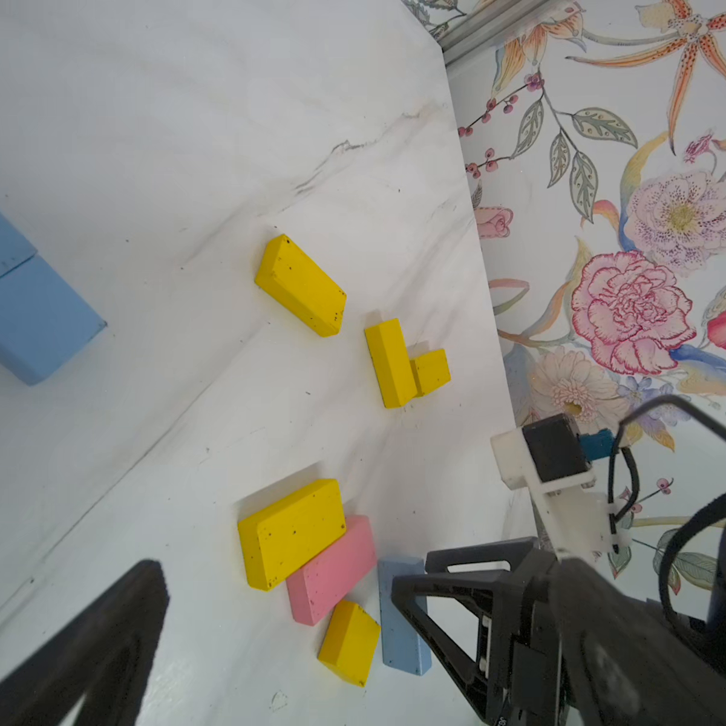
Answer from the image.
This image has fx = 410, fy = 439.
Q1. How much lateral travel brings the tool tip in line with the yellow block @ [292, 530] (cm)? Leave out the unit. Use signs: + is right.
A1. -3.5

Q2. Determine the lateral and vertical displacement of the end effector required to align it with the small blue block @ [30, 321] in the gripper's own frame. (in cm) Leave out the unit. Positive means right and up.
A2. (-10.9, 3.7)

Q3. Still short of the yellow block @ [292, 530] after the jaws advance 20 centimetres straight ahead?
A3. no

Q4. Tell me the distance between the camera and the small blue block @ [30, 321]. (in cm) Leave out the unit.
A4. 13.3

